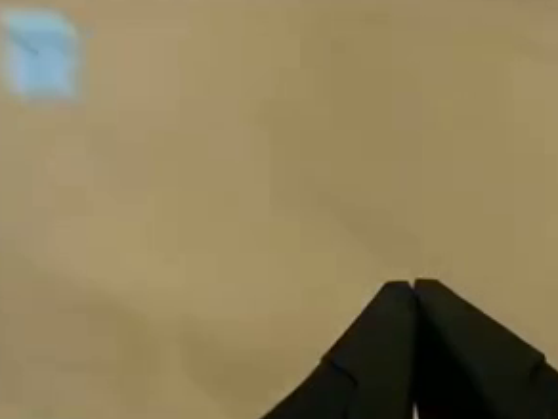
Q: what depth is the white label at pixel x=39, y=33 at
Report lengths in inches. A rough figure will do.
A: 10 inches.
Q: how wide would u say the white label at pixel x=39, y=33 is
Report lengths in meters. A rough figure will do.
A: 0.03 meters wide.
